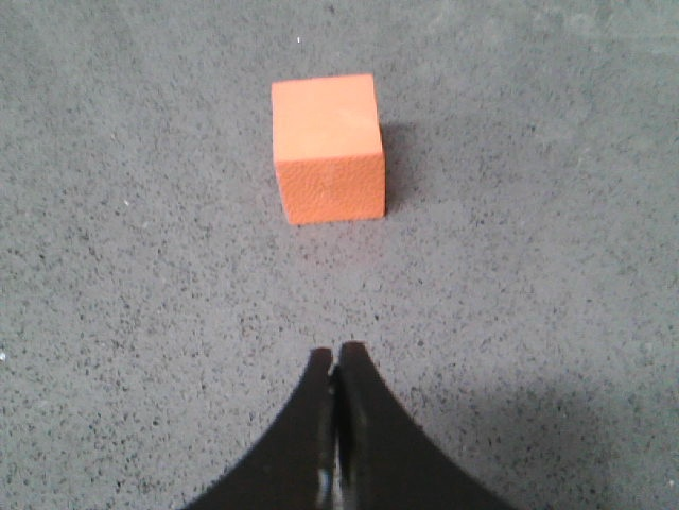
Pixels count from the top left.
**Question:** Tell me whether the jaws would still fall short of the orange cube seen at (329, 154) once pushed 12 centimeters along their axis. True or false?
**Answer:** True

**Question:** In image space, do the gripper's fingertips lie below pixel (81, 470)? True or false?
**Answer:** False

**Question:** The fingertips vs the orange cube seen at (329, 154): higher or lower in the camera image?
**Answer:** Lower

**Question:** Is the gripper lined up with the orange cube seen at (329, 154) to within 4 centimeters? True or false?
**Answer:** True

